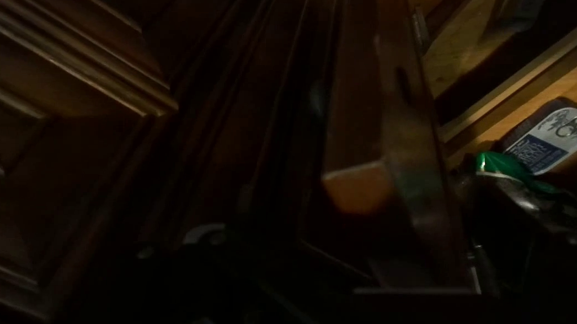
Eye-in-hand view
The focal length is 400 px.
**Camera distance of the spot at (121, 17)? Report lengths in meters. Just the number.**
0.314

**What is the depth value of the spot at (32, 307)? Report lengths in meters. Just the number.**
0.163

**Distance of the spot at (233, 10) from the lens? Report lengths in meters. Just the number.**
0.441

